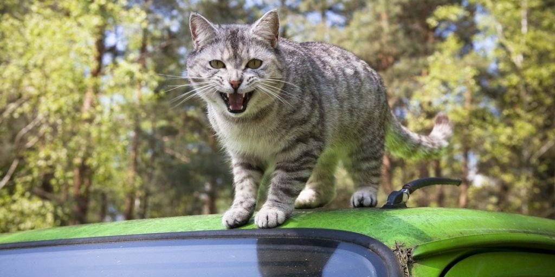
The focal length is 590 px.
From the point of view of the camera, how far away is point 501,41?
57.8ft

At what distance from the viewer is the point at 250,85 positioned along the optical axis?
3.03 metres

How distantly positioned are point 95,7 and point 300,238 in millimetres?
10100

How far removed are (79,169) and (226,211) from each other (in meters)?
13.2

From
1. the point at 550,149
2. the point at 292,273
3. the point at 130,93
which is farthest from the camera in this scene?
the point at 550,149

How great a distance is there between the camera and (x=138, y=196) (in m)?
23.1

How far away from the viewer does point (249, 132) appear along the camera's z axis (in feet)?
10.8

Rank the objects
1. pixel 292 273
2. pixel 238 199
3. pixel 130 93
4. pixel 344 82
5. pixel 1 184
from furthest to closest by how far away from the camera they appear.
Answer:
1. pixel 130 93
2. pixel 1 184
3. pixel 344 82
4. pixel 238 199
5. pixel 292 273

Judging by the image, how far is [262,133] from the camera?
10.7 feet

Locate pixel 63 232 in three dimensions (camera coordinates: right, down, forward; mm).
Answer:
(-875, 385, 2422)

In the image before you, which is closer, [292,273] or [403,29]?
[292,273]

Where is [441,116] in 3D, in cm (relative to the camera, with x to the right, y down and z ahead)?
(124, -17, 446)

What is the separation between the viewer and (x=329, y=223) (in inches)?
74.0

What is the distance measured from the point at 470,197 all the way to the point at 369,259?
2148 centimetres

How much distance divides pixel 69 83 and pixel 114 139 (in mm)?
2527

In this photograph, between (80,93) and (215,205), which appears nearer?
(80,93)

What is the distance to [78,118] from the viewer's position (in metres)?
12.1

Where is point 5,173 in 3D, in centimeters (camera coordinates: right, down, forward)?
(-571, 74, 1240)

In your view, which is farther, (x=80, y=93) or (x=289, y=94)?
(x=80, y=93)

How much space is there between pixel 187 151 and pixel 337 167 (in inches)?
713

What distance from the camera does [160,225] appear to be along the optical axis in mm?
2199

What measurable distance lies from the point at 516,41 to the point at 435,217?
17.7m

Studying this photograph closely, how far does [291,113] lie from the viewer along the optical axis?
3211mm
